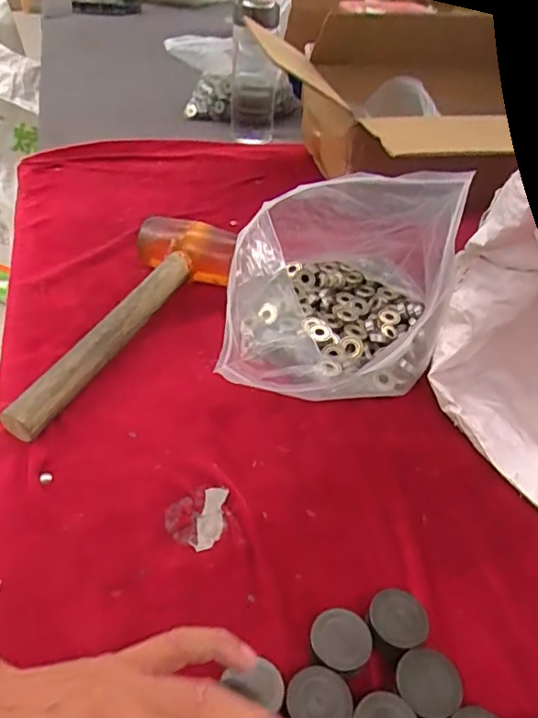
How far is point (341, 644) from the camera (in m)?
0.300
